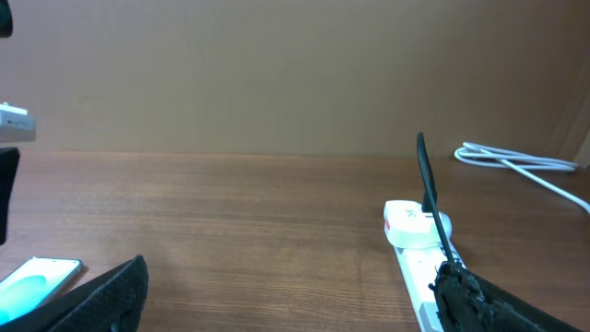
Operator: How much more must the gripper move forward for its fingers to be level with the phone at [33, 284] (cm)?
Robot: 16.0
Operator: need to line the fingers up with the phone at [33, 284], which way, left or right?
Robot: left
